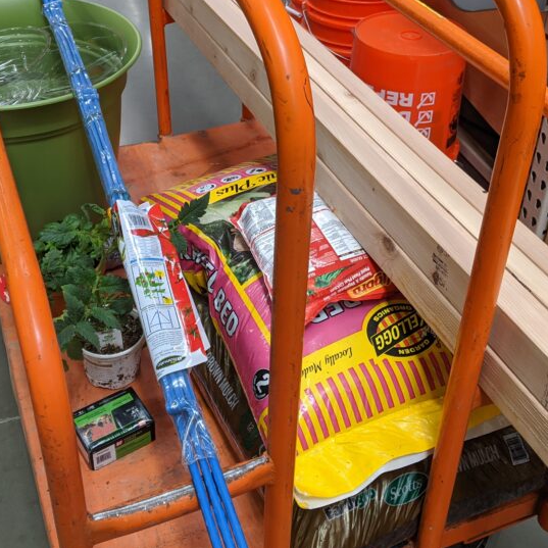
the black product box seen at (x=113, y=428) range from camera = 1.6 metres.
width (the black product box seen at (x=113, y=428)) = 0.1 metres.
